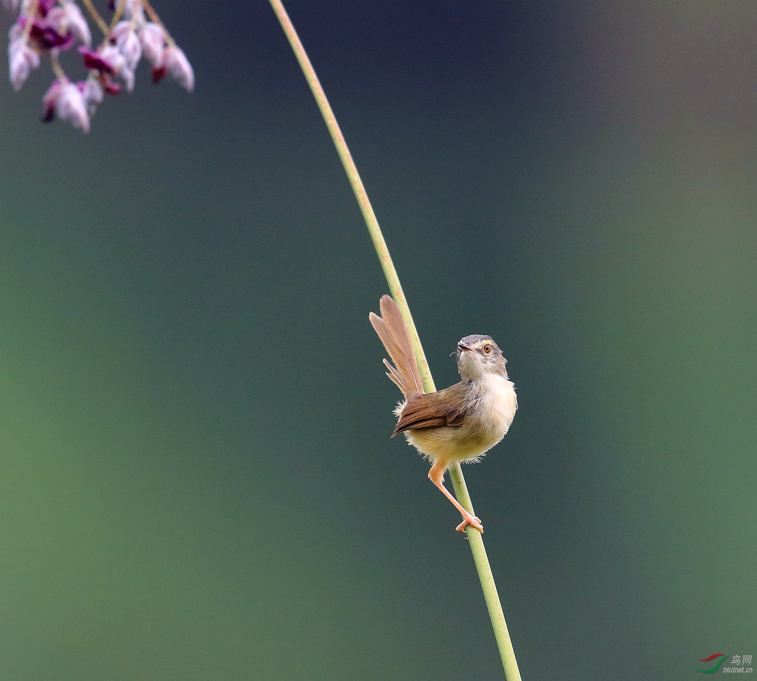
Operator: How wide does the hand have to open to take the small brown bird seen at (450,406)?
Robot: 2.0 inches
